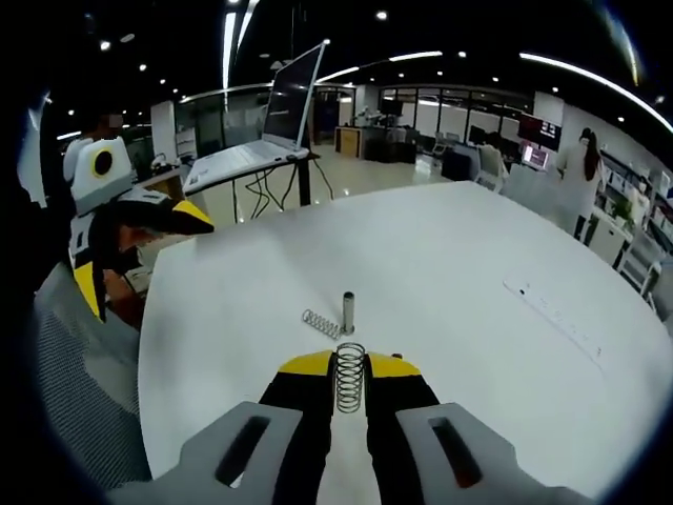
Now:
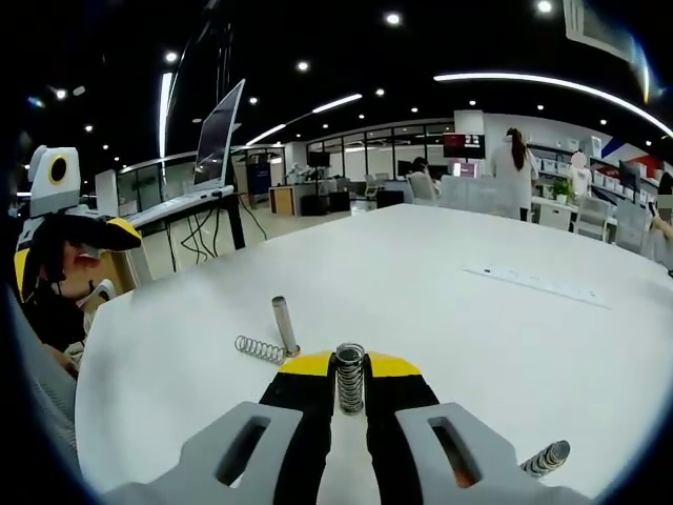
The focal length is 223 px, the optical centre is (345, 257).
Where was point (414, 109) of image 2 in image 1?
[495, 79]
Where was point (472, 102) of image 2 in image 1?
[555, 89]
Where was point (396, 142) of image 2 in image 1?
[473, 106]
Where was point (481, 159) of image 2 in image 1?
[553, 150]
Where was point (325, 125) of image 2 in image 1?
[401, 74]
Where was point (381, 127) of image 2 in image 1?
[458, 88]
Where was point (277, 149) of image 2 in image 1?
[348, 90]
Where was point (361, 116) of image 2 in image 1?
[439, 72]
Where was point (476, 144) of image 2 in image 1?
[552, 134]
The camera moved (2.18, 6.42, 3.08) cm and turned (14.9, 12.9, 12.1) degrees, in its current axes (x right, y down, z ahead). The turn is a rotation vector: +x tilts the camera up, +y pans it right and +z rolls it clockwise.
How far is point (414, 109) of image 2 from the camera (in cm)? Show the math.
Match in image 1: (495, 79)
Lens distortion: too large to triangulate
Depth ≈ 463.0 cm
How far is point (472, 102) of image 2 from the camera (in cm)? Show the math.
Match in image 1: (555, 89)
Lens distortion: too large to triangulate
Depth ≈ 374.5 cm
